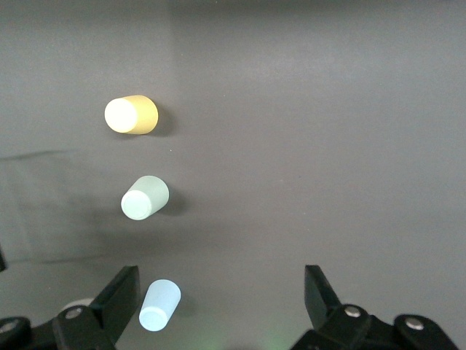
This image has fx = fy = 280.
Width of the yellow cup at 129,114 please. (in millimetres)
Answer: Around 69 mm across.
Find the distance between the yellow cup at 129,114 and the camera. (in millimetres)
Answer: It's 469 mm away.
